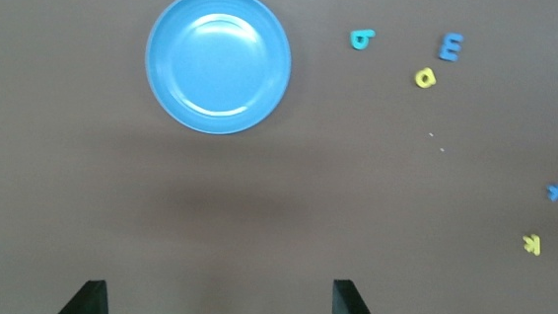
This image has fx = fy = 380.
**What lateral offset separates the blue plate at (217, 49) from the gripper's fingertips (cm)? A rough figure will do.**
left 3

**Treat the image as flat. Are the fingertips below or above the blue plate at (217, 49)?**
below

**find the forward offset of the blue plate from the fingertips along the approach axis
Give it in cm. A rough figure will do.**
39

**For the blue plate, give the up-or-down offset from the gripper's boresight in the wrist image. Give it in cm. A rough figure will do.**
up 16

